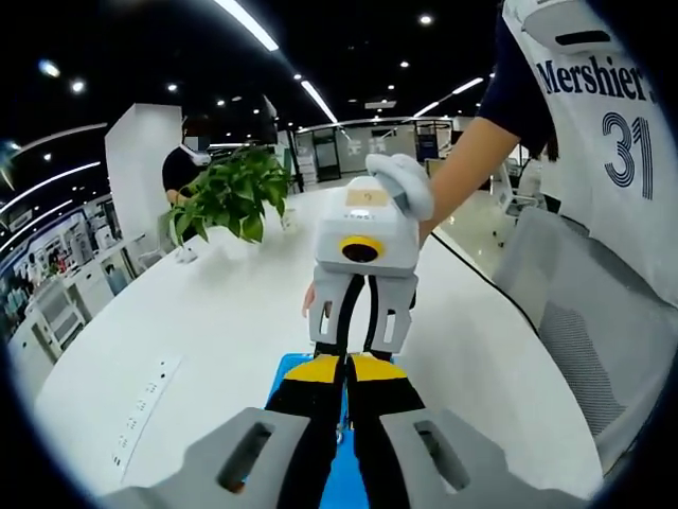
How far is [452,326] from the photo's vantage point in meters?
0.29

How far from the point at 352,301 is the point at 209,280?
51.5 centimetres

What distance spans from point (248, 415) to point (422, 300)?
0.35m

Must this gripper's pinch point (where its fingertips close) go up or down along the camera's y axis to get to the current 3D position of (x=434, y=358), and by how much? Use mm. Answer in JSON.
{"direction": "down", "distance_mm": 75}

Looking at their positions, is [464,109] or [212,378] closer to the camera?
[212,378]

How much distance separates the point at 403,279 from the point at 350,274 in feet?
0.14

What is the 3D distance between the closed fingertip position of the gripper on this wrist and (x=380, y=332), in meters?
0.06

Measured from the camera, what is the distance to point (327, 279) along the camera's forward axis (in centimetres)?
18.7

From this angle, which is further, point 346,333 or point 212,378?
point 212,378

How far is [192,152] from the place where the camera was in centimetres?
105.5

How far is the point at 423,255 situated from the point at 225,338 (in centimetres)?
45.7

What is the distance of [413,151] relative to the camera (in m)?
5.06

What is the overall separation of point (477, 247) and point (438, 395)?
7.644 feet

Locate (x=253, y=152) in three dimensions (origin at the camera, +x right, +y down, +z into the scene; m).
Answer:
(-0.256, -0.303, 0.571)

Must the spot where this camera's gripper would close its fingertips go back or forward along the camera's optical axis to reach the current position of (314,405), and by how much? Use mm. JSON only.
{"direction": "back", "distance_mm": 50}

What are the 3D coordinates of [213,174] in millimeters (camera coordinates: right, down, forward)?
(-375, -238, 550)

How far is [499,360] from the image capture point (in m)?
0.21

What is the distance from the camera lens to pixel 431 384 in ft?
0.71

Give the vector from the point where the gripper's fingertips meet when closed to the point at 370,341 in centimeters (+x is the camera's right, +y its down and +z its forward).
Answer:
(1.9, 0.9, 4.9)

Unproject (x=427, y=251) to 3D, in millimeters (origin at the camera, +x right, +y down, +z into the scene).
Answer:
(212, -9, 522)

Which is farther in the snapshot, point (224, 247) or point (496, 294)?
point (224, 247)

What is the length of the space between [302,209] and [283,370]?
3.341 feet

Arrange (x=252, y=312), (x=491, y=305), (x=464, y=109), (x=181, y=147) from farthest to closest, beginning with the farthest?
(x=464, y=109)
(x=181, y=147)
(x=252, y=312)
(x=491, y=305)

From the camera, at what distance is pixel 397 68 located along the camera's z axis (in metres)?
2.85

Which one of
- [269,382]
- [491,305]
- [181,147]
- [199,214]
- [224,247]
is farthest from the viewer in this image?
[181,147]

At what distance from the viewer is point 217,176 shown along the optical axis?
1.703 feet

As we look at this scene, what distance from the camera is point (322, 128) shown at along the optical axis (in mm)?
4927
